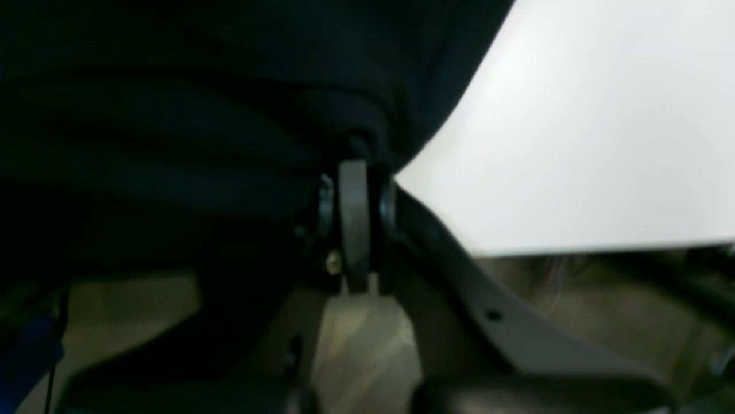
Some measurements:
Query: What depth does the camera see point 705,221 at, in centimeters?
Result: 16.8
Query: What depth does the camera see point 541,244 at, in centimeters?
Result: 15.9
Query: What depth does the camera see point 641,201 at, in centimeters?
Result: 16.1
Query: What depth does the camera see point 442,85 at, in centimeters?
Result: 12.5
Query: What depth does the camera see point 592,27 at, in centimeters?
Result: 13.3
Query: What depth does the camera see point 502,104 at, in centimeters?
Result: 13.8
